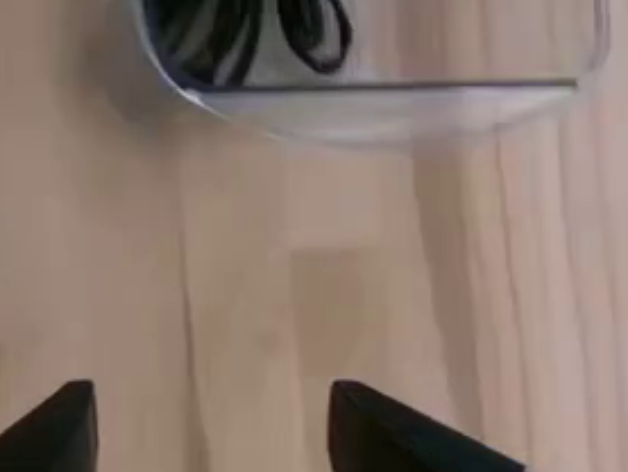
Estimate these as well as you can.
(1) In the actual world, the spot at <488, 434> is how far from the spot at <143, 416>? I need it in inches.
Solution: About 6.7 in, straight-line.
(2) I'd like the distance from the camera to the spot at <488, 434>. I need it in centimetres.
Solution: I'd estimate 36.0 cm.
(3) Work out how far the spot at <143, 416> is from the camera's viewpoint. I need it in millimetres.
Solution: 275 mm.
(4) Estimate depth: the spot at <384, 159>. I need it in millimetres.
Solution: Around 341 mm.
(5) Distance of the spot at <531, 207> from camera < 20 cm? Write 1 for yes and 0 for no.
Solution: 0
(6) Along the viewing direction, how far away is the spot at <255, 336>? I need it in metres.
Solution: The camera is 0.302 m from the spot at <255, 336>.
